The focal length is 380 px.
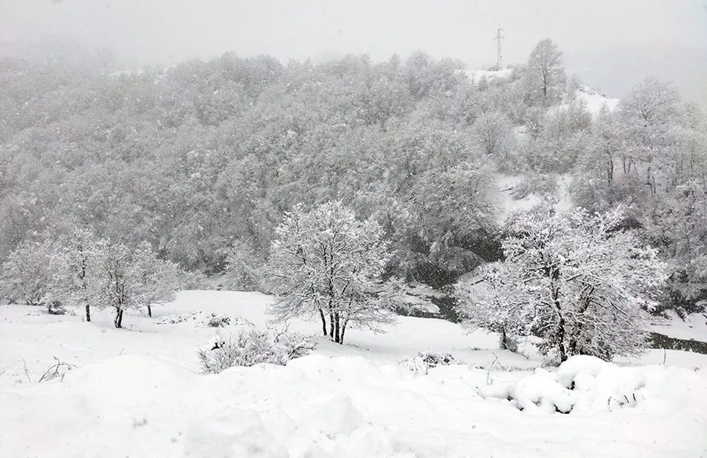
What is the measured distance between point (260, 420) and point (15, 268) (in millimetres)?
34318

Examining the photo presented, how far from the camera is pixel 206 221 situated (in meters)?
47.9

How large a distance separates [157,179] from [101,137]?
1733 centimetres

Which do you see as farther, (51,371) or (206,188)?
(206,188)

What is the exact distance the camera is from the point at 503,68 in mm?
62250

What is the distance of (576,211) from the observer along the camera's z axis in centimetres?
1465

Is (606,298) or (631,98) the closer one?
(606,298)

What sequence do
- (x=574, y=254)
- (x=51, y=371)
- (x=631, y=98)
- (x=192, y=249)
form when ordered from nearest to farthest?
(x=51, y=371) → (x=574, y=254) → (x=631, y=98) → (x=192, y=249)

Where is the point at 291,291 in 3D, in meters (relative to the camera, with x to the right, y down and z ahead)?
(-2.91, 2.97, 17.91)

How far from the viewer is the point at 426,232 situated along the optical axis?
39344mm

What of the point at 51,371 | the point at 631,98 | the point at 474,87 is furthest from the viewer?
the point at 474,87

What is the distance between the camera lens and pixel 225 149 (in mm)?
52250

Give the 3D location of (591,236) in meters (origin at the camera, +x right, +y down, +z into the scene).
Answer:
(8.54, 0.25, 13.62)

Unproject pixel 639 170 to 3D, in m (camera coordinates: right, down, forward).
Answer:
(26.12, -5.32, 34.69)

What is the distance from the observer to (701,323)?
24.5 meters

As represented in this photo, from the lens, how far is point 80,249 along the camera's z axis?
22.3m

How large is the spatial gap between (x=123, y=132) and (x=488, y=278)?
60.9 meters

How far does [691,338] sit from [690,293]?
403 centimetres

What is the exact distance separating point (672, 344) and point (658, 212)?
12.6 metres

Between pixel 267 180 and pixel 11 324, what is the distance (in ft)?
112

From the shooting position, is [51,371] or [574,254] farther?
[574,254]

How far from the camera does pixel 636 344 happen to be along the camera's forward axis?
13703 mm

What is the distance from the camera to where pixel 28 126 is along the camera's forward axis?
201 ft
